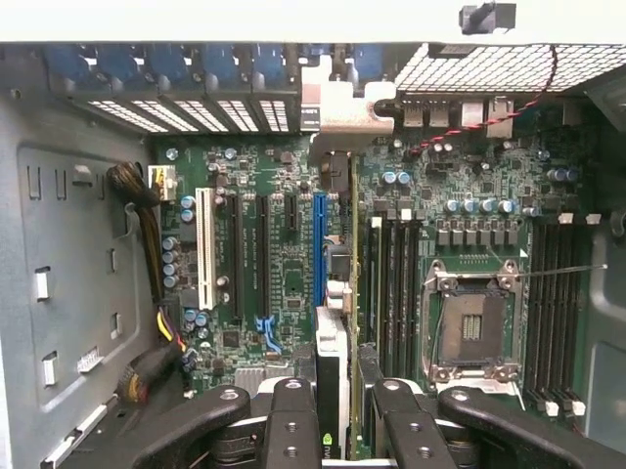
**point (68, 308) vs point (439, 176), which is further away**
point (439, 176)

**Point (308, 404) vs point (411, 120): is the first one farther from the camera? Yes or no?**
no

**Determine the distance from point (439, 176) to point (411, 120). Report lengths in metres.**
0.048m

